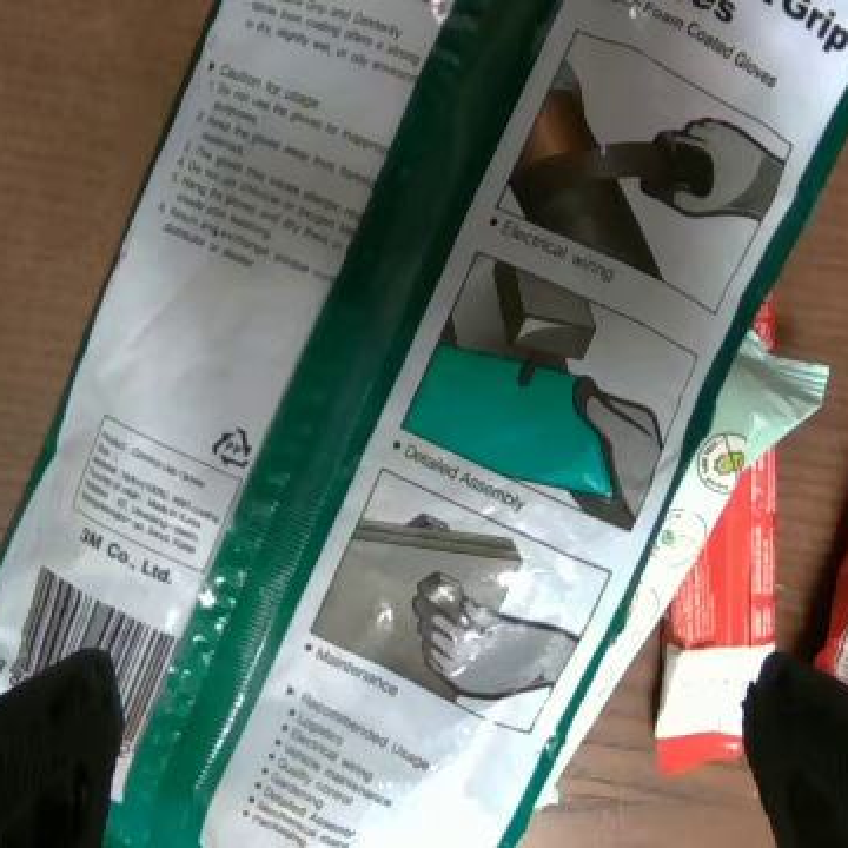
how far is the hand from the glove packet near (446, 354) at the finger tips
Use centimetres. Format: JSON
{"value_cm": 7.1}
